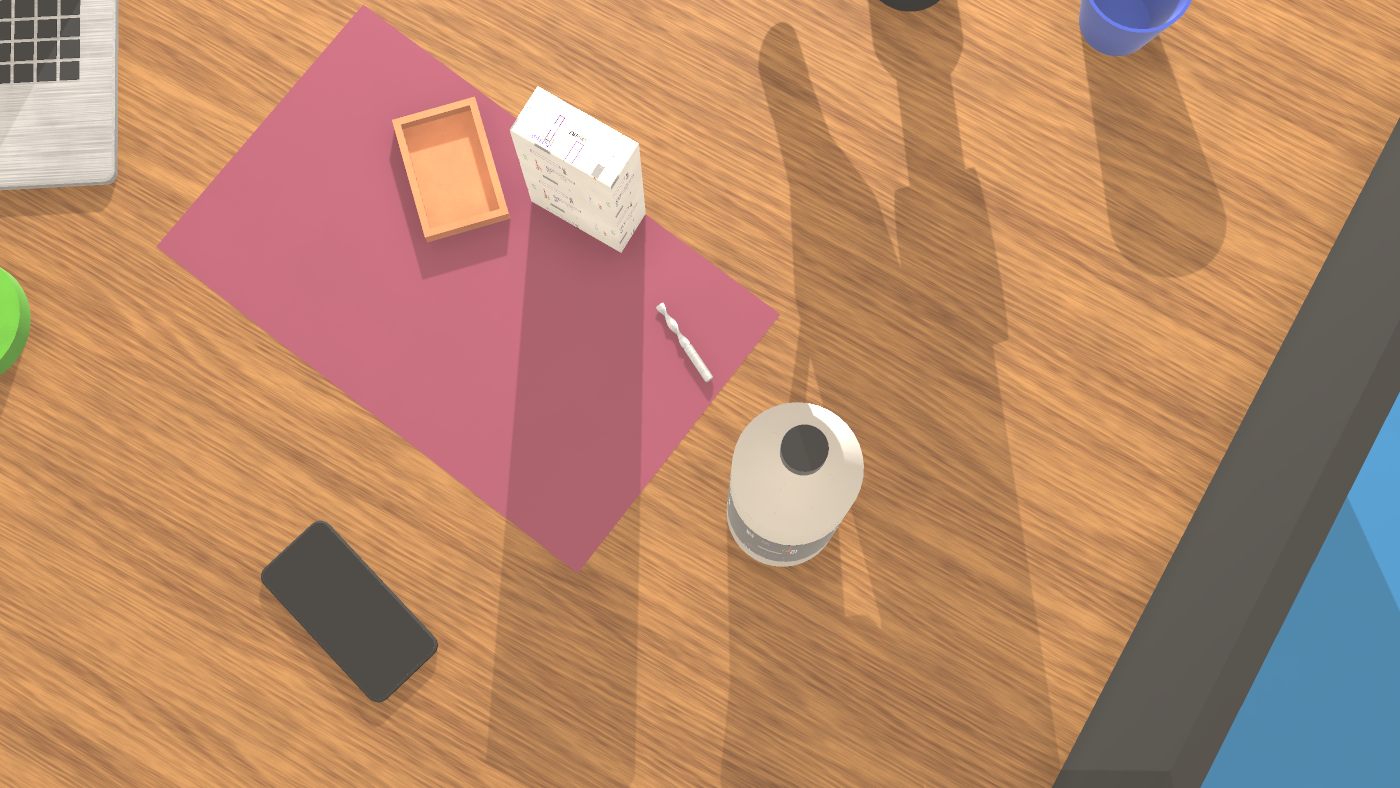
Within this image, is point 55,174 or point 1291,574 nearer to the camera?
point 1291,574

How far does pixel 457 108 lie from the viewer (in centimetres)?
147.5

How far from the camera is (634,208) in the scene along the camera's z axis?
1417mm

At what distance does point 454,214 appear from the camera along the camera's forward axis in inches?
57.87

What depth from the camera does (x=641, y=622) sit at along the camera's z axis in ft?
4.627

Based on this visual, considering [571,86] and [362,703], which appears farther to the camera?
[571,86]

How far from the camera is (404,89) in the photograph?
1.494 metres

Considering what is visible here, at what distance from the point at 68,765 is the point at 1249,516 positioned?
902 millimetres

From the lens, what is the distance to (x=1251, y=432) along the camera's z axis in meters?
1.381

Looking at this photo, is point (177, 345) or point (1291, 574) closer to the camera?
point (1291, 574)

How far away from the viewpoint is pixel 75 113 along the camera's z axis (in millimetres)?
1477

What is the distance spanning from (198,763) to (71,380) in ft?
1.064

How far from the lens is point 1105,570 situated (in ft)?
4.654

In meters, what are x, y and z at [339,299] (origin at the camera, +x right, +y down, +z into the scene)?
(-0.293, -0.077, 1.459)

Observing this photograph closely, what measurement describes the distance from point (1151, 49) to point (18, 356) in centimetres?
96.3

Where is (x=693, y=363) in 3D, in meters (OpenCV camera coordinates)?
(-0.005, -0.025, 1.445)

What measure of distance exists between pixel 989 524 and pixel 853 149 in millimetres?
328
